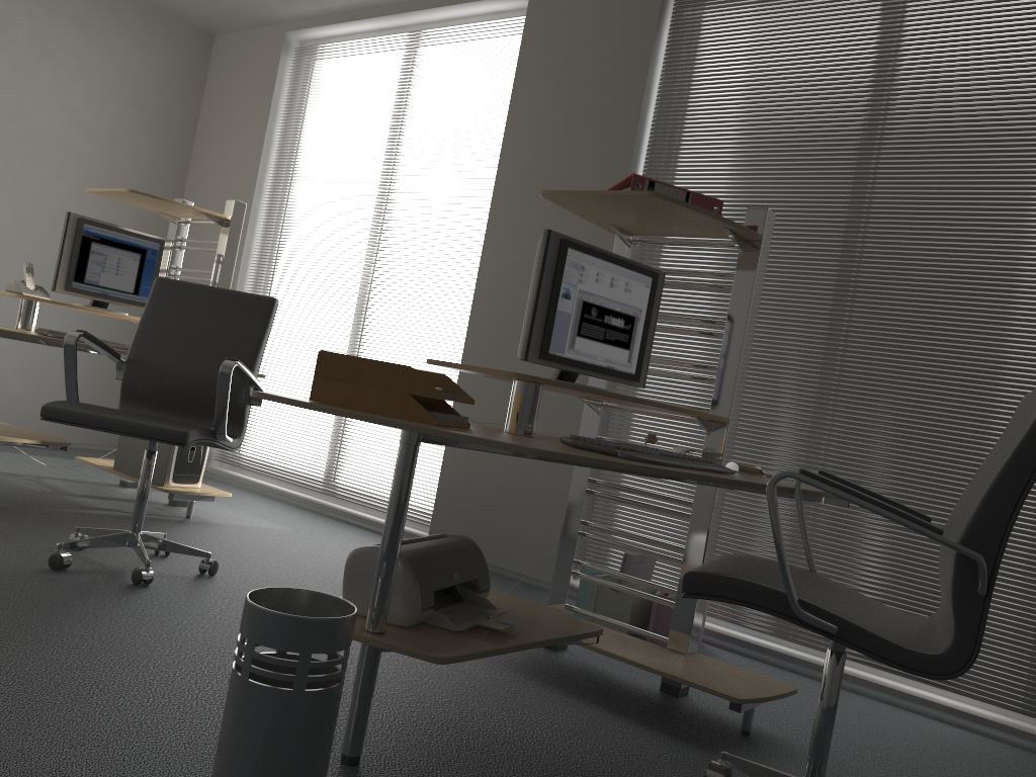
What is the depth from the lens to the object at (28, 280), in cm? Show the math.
Edge pixels: (5, 289), (45, 289)
Physical size across the view ≈ 17.9 cm
Apparent size = 45 − 5 = 40 px
Focal length ≈ 900 px
Depth = focal length × physical size ÷ apparent size = 900 × 17.9 ÷ 40 = 402.7 cm
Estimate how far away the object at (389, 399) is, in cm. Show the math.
Edge pixels: (311, 390), (468, 419)
Physical size across the view ≈ 36.7 cm
Apparent size = √((468 − 311)² + (419 − 390)²) = 160 px
Depth = focal length × physical size ÷ apparent size = 900 × 36.7 ÷ 160 = 206.4 cm
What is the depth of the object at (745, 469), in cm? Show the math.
Edge pixels: (725, 465), (764, 472)
Physical size across the view ≈ 11.9 cm
Apparent size = √((764 − 725)² + (472 − 465)²) = 40 px
Depth = focal length × physical size ÷ apparent size = 900 × 11.9 ÷ 40 = 267.8 cm
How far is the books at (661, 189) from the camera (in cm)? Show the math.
Edge pixels: (617, 183), (723, 206)
Physical size across the view ≈ 34.3 cm
Apparent size = √((723 − 617)² + (206 − 183)²) = 108 px
Depth = focal length × physical size ÷ apparent size = 900 × 34.3 ÷ 108 = 285.8 cm
